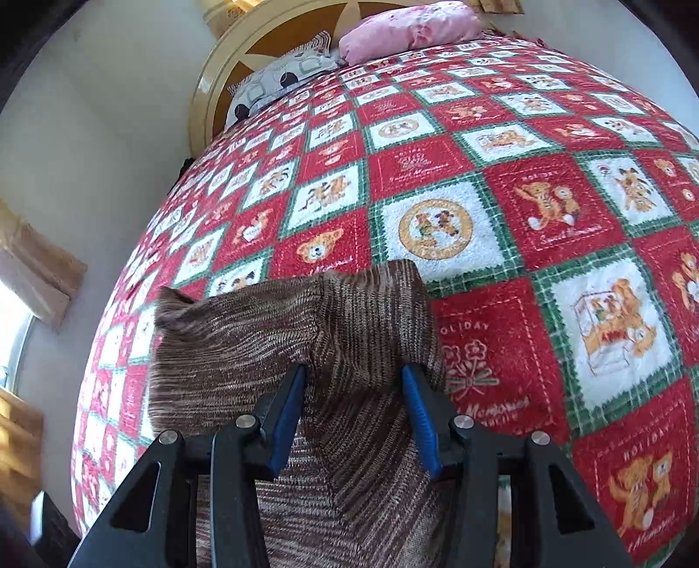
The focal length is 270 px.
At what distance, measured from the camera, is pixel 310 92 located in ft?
2.100

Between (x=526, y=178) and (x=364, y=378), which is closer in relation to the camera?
(x=364, y=378)

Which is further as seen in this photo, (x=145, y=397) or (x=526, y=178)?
(x=145, y=397)

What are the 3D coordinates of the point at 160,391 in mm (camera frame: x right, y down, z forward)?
(-120, 57, 130)

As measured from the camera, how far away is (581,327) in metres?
0.100

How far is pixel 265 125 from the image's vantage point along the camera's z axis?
1.968 feet

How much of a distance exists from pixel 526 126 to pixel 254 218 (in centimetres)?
32.6

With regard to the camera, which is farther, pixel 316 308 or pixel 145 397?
pixel 145 397

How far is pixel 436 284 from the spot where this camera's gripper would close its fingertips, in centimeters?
7.0

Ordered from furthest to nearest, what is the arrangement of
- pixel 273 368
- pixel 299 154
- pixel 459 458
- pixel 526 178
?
pixel 299 154 → pixel 526 178 → pixel 273 368 → pixel 459 458

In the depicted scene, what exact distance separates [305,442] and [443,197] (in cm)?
18.1

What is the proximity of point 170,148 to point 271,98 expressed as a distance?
3.178ft

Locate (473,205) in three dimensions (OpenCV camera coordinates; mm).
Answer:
(86, -67, 167)

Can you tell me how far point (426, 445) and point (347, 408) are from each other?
0.043 meters

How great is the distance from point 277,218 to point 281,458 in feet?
0.813

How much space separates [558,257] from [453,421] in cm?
12.2

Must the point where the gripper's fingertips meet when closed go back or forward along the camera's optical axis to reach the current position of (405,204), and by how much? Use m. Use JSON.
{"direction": "forward", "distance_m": 0.064}

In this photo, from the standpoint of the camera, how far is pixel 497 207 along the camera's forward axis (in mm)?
158

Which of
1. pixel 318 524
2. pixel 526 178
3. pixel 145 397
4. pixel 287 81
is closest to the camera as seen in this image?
pixel 318 524

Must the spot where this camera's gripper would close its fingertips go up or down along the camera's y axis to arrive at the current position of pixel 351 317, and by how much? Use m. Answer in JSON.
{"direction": "up", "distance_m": 0.028}

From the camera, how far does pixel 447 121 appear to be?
9.66 inches

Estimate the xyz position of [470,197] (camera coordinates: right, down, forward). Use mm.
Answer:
(86, -75, 172)

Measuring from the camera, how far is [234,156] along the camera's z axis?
549 mm

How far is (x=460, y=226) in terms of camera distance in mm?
163

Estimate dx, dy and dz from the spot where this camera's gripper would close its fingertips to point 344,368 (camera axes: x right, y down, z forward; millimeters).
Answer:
(-4, -7, -17)

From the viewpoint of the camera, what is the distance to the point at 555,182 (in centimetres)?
14.7

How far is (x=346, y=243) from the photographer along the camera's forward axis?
197mm
